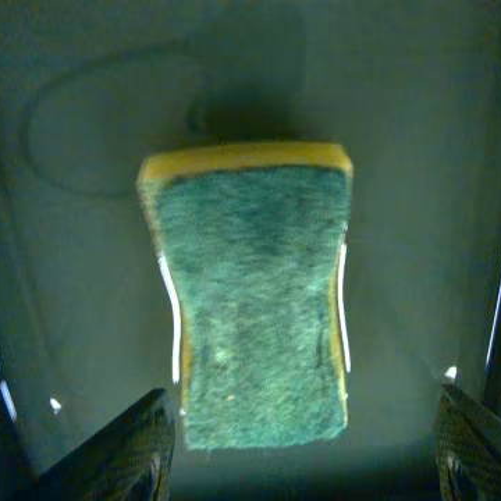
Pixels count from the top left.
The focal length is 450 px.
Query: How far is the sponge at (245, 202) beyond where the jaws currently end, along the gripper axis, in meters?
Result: Along the gripper's pointing direction, the sponge at (245, 202) lies ahead of the fingertips by 0.038 m.
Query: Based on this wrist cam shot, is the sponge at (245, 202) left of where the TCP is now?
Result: yep
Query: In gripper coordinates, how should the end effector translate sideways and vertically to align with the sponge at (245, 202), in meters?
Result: To center the sponge at (245, 202) on the tool axis, the gripper moves 0.015 m left and 0.033 m up.
